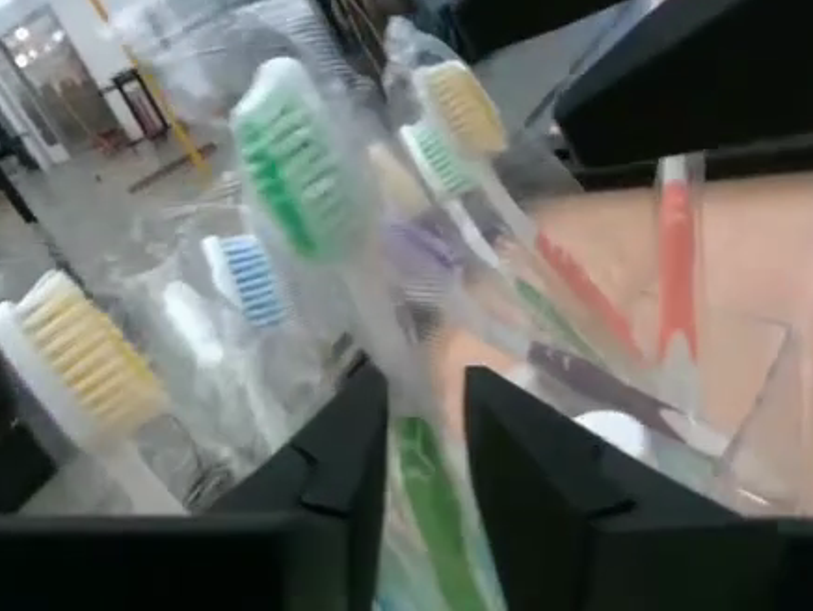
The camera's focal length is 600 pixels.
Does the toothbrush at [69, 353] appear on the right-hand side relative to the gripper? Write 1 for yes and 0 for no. 0
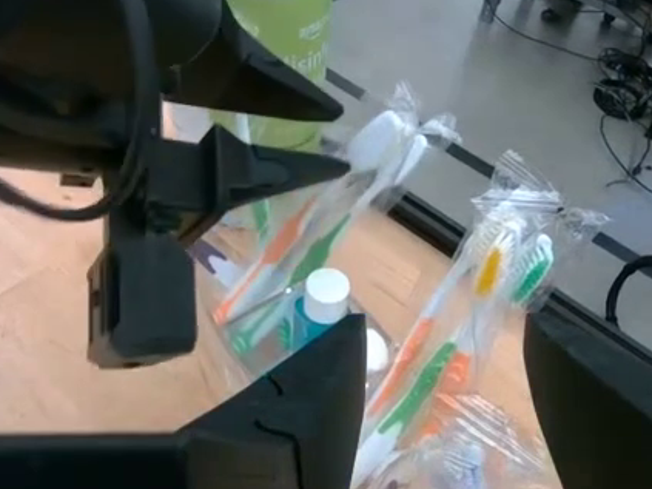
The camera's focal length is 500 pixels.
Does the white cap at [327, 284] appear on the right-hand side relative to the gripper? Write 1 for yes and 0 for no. 0
